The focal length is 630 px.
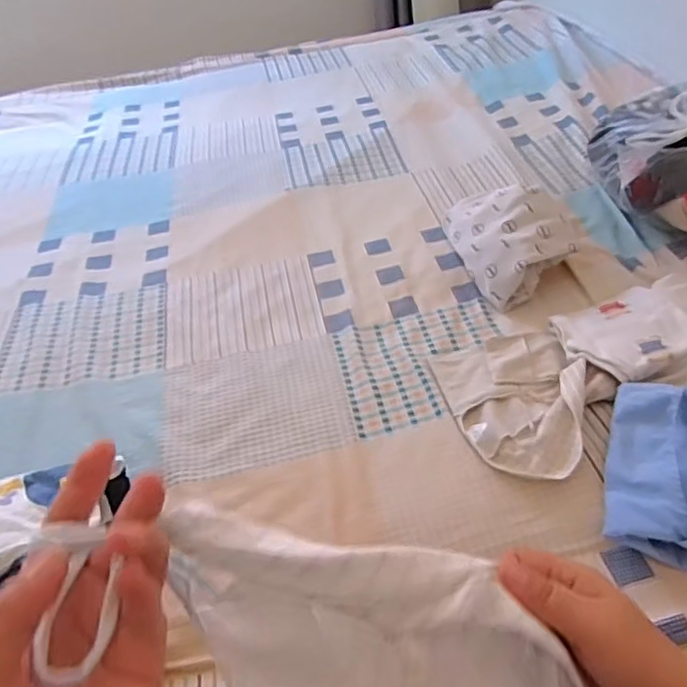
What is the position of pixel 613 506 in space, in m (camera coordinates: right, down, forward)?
(0.247, 0.148, 0.567)

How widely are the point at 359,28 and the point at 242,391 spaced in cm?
195.6

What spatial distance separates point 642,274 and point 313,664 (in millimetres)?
654

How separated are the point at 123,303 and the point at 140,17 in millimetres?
1915

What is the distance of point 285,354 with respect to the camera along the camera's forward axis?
810 mm

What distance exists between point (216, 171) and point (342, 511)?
2.637 ft

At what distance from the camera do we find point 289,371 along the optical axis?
2.569ft

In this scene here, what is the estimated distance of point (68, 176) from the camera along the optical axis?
1.270 m

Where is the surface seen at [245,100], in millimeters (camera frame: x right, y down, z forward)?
(-224, -563, 1460)

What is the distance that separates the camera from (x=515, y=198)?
0.829 m

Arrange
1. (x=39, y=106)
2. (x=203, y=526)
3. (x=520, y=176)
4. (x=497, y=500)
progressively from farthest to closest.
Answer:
(x=39, y=106), (x=520, y=176), (x=497, y=500), (x=203, y=526)

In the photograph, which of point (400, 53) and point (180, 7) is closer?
point (400, 53)

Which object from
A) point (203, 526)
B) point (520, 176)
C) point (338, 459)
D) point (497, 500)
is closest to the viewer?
point (203, 526)

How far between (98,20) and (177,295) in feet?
6.344

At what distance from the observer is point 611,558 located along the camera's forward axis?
55.7 centimetres

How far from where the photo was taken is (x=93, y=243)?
1.078 m

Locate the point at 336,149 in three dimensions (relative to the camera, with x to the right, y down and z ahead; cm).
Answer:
(-1.2, -37.5, 120.4)

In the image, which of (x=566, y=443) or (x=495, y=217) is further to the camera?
(x=495, y=217)

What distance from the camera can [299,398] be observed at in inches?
29.46

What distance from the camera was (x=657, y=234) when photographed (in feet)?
2.805

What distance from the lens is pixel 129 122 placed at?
1444 millimetres

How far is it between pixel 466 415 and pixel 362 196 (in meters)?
0.526

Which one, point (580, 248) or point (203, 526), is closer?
point (203, 526)
